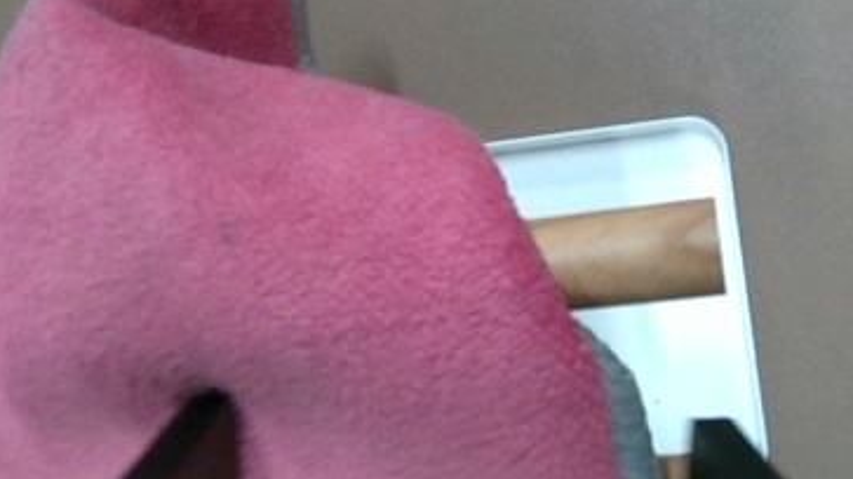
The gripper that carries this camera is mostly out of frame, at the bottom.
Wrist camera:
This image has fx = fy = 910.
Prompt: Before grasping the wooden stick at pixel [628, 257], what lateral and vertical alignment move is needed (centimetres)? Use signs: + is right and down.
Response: [2.6, -4.4]

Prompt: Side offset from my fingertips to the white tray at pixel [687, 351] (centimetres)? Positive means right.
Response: 5.5

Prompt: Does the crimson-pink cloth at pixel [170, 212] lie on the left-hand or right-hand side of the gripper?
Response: left

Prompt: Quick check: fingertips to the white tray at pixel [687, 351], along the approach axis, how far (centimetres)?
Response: 8.7

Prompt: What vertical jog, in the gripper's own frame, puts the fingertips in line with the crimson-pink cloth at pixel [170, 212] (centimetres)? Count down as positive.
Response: -5.0

